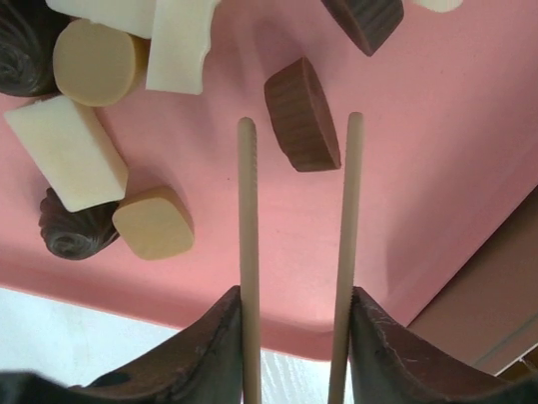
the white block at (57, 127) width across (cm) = 2
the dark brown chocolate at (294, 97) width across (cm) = 2
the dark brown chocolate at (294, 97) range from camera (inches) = 5
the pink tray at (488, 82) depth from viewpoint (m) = 0.15
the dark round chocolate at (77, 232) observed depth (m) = 0.15
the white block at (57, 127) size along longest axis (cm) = 4
